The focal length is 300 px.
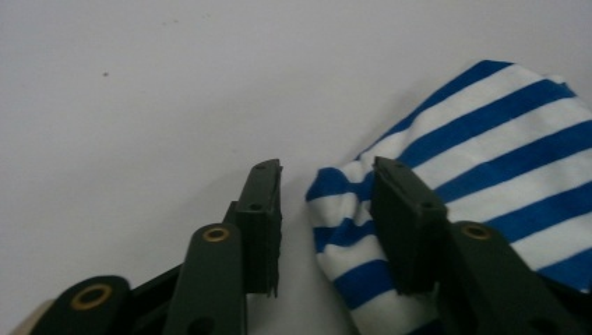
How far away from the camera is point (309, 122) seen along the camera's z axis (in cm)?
13.6

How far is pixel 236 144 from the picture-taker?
0.414 ft

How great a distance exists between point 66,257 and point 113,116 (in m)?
0.060

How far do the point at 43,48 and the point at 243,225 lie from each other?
0.495 feet

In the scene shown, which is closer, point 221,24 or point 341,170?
point 341,170

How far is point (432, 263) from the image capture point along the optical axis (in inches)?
2.92

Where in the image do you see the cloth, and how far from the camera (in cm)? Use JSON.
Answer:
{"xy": [342, 210], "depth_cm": 9.5}

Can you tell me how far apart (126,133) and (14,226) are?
0.048 m

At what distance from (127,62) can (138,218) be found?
84 millimetres

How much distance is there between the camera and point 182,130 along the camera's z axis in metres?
0.128

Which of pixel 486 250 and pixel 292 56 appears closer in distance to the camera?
pixel 486 250

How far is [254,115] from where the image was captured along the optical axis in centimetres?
13.5

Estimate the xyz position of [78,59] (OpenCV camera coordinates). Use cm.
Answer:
(-10.4, -5.2, 14.4)

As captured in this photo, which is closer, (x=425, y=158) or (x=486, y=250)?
(x=486, y=250)

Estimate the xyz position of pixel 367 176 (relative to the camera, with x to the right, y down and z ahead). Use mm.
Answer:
(24, 3, 104)

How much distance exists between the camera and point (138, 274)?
96mm

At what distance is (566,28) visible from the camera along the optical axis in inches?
7.75

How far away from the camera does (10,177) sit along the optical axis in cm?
11.0
